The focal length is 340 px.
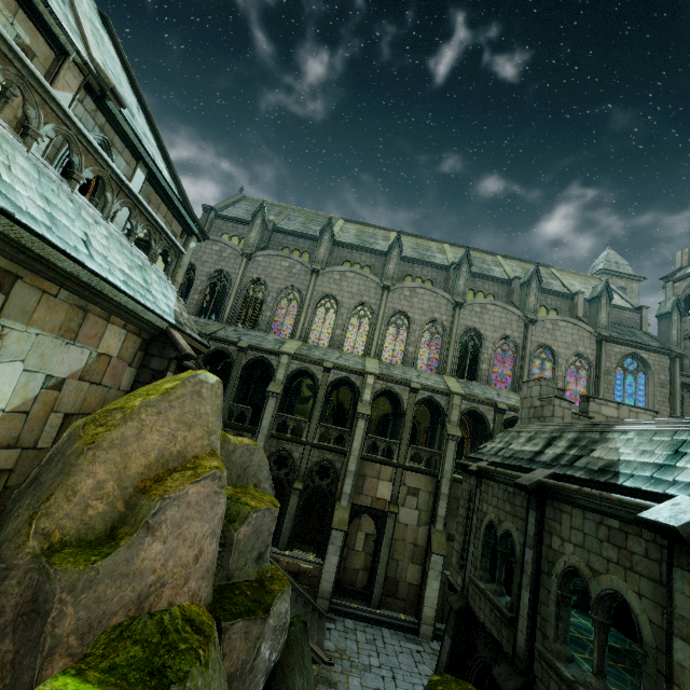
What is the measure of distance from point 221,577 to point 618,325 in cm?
3786

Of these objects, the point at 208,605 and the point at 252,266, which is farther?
the point at 252,266

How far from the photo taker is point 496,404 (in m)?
23.5

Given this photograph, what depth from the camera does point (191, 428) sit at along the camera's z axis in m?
6.26

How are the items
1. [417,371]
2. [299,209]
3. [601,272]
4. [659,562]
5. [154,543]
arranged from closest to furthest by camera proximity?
[154,543]
[659,562]
[417,371]
[299,209]
[601,272]

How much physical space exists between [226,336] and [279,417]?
6.95 meters

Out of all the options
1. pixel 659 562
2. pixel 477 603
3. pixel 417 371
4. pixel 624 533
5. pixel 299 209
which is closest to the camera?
pixel 659 562

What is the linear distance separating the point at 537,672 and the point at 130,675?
8596 millimetres

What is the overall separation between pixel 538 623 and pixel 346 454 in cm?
1515

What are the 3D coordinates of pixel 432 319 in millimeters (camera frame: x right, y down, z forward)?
(7191, -2073, 28234)

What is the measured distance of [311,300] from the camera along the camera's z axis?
27.9m

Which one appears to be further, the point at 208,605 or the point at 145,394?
the point at 145,394

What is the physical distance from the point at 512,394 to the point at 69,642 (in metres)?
27.3

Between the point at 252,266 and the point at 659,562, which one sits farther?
the point at 252,266

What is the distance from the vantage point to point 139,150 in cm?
1084

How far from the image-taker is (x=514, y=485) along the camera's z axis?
9.19 m

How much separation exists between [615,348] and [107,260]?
34353 millimetres

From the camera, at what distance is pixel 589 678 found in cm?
624

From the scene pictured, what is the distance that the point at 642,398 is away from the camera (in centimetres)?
3002

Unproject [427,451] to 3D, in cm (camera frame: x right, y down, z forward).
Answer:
(540, 695, 2259)

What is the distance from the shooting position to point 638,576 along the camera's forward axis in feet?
19.0

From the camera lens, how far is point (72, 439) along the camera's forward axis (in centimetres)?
516

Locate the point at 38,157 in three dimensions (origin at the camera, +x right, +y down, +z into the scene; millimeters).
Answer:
(-5116, -3120, 5754)
